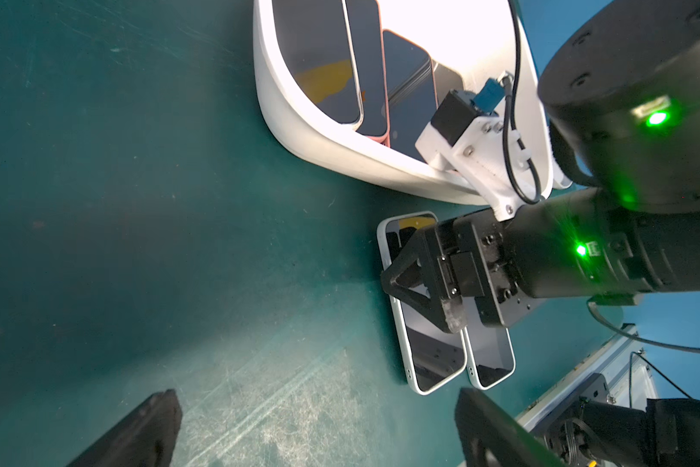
- In the picture from the camera on the wrist, what's the up/down difference between the phone at pixel (x=308, y=1) and the gripper's direction line? Answer in centimetres. No need to be exact.
- 14 cm up
- How much further along its pointing direction must the tool tip go to reach the level of the phone at pixel (x=308, y=1)? Answer in centimetres. No need to be exact.
- ~23 cm
